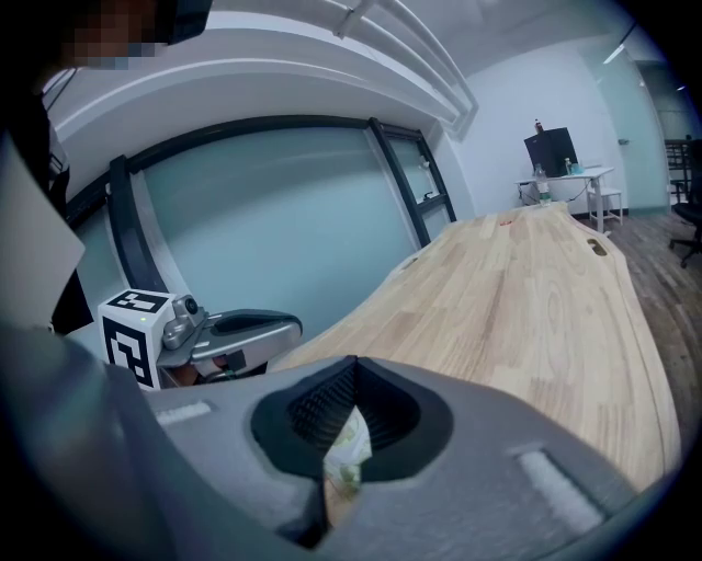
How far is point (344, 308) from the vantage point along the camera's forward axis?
3.303ft

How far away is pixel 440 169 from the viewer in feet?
5.571

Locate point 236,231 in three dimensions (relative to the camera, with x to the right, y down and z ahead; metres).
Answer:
(-0.552, -0.209, 0.672)

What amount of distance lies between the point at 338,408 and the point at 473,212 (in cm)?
233.6

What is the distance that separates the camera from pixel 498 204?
2.085m

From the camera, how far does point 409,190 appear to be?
49.57 inches

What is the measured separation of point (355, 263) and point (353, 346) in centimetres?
72.4

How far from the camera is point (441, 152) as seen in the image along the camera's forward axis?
5.177ft

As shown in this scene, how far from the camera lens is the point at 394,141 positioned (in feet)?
4.548

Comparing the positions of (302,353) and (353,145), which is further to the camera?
(353,145)

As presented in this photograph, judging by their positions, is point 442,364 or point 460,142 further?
point 460,142

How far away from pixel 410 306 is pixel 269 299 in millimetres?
655

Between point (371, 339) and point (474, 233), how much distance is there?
0.727m

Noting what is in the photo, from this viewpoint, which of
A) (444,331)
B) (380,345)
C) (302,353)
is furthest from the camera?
(302,353)

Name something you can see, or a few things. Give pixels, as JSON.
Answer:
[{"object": "green-patterned pack", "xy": [346, 457]}, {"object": "long table", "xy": [548, 319]}, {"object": "glass wall", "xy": [273, 229]}]

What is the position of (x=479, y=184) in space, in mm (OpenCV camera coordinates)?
(2093, -1524, 2160)

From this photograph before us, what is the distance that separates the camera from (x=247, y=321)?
17.1 centimetres

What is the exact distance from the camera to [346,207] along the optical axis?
1.030 meters
